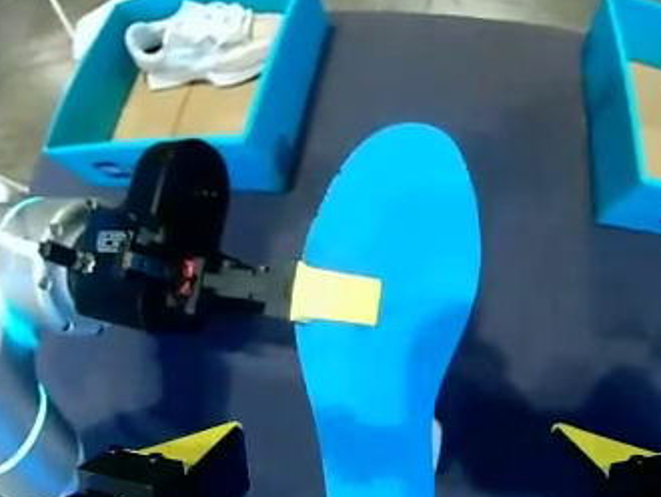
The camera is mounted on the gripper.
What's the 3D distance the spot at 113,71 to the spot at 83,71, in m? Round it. 0.07m
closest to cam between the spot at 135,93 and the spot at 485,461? the spot at 485,461
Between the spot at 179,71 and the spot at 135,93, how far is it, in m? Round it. 0.14m
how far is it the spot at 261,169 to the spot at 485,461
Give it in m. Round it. 0.44m
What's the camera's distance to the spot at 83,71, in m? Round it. 0.56m
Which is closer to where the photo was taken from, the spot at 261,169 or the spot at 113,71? the spot at 261,169
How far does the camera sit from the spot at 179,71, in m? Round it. 0.61m
